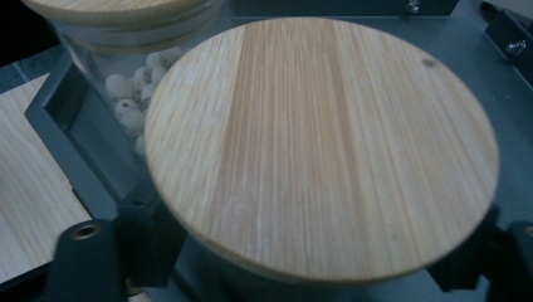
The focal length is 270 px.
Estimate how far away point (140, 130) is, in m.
0.115
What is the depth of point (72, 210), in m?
0.241
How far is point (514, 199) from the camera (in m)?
0.127
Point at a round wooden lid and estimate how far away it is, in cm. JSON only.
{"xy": [322, 149], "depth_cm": 4.1}
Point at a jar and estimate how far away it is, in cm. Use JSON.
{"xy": [122, 37], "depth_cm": 7.5}
